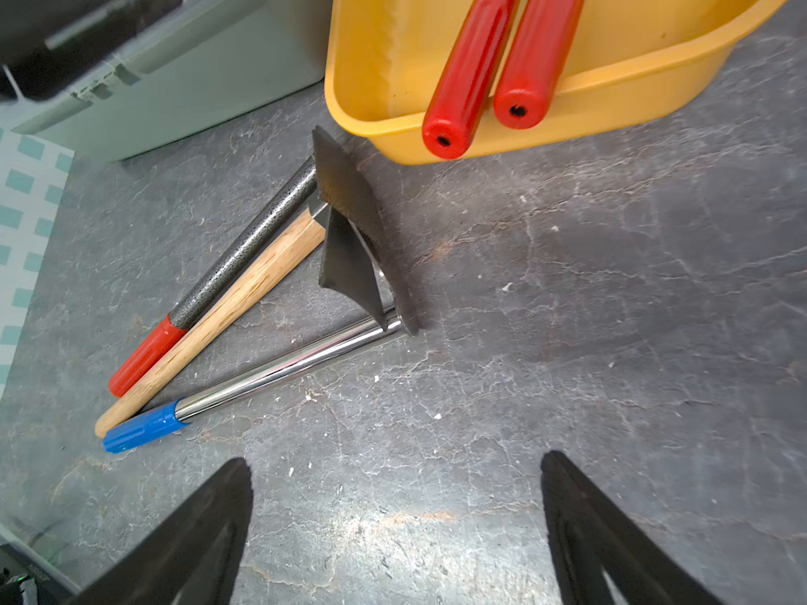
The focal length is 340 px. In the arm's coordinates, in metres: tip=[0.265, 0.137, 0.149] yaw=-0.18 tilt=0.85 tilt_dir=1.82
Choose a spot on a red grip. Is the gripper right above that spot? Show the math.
Red grip: at (550, 19)
Going straight down, the gripper lands at: (486, 439)
Offset right in the image: about 0.059 m
Offset up in the image: about 0.179 m
Image right, in the arm's axes = (cos(yaw), sin(yaw)) = (cos(-0.18), sin(-0.18)) = (0.984, -0.179)
Image up, in the arm's axes = (-sin(yaw), cos(yaw)) = (0.179, 0.984)
Move = offset right * image right + offset up * image up = 0.059 * (0.984, -0.179) + 0.179 * (0.179, 0.984) = (0.090, 0.166) m
New position = tip + move = (0.265, 0.137) + (0.090, 0.166) = (0.355, 0.303) m
Distance to move = sqrt(0.090^2 + 0.166^2) = 0.189 m
Lined up (within 0.02 m)? 0.189 >= 0.02, so no
